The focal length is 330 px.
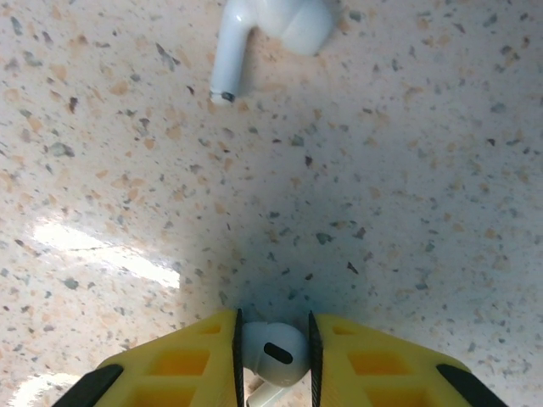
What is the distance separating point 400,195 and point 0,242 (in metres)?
0.108

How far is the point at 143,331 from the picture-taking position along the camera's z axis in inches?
3.74

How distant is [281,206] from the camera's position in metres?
0.087

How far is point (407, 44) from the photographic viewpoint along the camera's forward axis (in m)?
0.079

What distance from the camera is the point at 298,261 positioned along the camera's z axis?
0.298ft

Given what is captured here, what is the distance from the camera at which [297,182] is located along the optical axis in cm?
8.6

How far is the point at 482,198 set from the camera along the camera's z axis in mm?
87

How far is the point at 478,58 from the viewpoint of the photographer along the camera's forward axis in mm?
79

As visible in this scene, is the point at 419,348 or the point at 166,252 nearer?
the point at 419,348

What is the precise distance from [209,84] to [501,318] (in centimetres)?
10.4

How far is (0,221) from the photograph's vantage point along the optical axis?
3.43 inches

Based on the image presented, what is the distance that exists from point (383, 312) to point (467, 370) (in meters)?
0.035

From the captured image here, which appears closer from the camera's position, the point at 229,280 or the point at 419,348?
the point at 419,348

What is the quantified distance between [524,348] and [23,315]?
14.6 centimetres

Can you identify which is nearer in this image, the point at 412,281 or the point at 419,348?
the point at 419,348

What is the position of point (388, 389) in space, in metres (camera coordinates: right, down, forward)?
(0.019, 0.031, 0.056)

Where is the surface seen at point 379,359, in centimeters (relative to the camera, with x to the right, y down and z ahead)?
(2.2, 3.2, 6.9)
